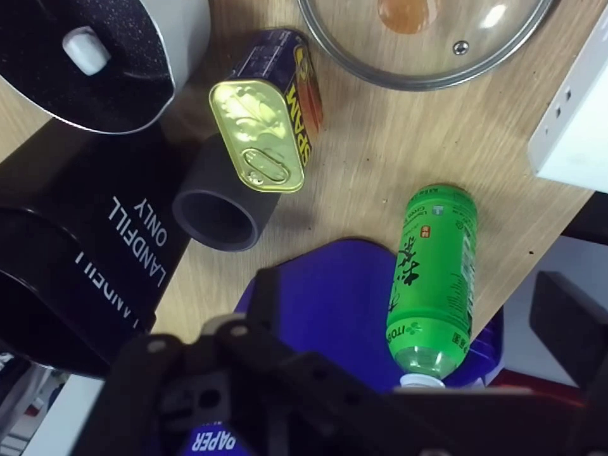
1. closest to cam between pixel 427,211 and the can at pixel 263,120?
a. the can at pixel 263,120 b. pixel 427,211
a
2. Pixel 149,42 or pixel 319,194: which one is nearer the camera?
a. pixel 149,42 b. pixel 319,194
a
3. From the camera, how far is pixel 67,92?
a. 403 mm b. 190 mm
a
4. Tell me how far it is between pixel 67,92 and the can at pixel 263,120.
a. 110 mm b. 353 mm c. 197 mm
c
5. Find the depth of pixel 75,287.
a. 358 mm b. 710 mm c. 254 mm d. 504 mm
a
6. Who's closer to the camera, pixel 601,295 or pixel 546,415?
a. pixel 601,295 b. pixel 546,415
b
7. Please determine how far apart pixel 319,194 and pixel 601,295 are.
a. 1172 mm b. 2428 mm
a
